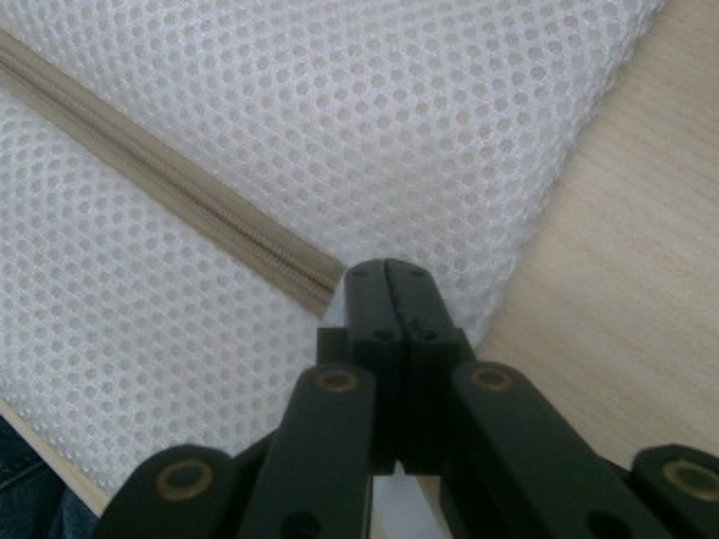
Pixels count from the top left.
The point at (66, 225) sits 11 centimetres from the camera.
The point at (104, 72) is more remote from the camera than the point at (385, 259) by 2 centimetres.
Along the camera's viewing axis, the point at (293, 223) is 10 centimetres out.
From where the picture was taken, the point at (612, 232) is about 11 centimetres away.
The distance between the lens and the point at (30, 306) is 11 centimetres.
The real-world distance between the point at (612, 232) and the point at (30, 306) is approximately 13 centimetres.
The range from the camera to the point at (457, 353) is 7 centimetres.
Taking depth into account, the point at (66, 225) and the point at (293, 223) are 5 centimetres apart.
